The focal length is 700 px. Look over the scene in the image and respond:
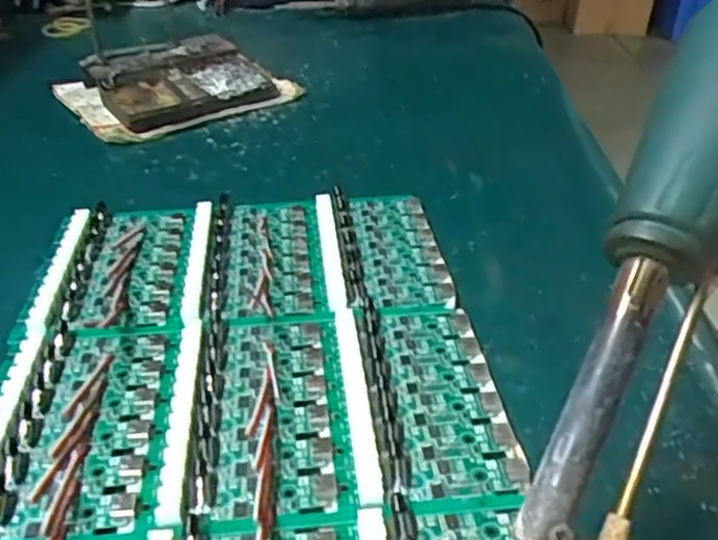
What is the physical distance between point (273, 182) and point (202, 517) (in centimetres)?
23.4

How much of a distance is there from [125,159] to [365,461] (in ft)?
0.949

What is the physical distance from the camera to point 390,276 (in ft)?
1.084

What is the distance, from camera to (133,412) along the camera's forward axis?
0.851 feet

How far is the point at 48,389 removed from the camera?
10.52 inches

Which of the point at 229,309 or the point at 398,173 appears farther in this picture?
the point at 398,173

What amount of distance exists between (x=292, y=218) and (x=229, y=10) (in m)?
0.399

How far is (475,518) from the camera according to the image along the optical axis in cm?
22.2

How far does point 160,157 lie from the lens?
0.441 metres

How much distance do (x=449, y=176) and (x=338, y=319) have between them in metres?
0.150

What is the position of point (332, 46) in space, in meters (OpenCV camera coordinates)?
(-0.024, -0.199, 0.626)

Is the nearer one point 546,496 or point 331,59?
point 546,496

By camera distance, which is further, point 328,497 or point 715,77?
point 328,497

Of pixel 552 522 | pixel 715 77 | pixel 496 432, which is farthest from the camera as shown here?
pixel 496 432

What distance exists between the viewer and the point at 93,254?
343 mm

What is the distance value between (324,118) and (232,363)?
0.254 metres

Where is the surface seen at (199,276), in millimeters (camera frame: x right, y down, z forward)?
(-73, 3, 322)

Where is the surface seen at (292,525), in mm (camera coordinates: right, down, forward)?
(-21, 80, 219)

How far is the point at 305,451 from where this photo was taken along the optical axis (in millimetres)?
243

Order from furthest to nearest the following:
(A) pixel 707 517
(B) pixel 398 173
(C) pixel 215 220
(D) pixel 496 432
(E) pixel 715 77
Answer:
(B) pixel 398 173 > (C) pixel 215 220 > (D) pixel 496 432 > (A) pixel 707 517 > (E) pixel 715 77

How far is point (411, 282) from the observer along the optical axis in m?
0.326

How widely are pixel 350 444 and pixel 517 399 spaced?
0.224 ft

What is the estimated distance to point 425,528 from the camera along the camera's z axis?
0.220 m
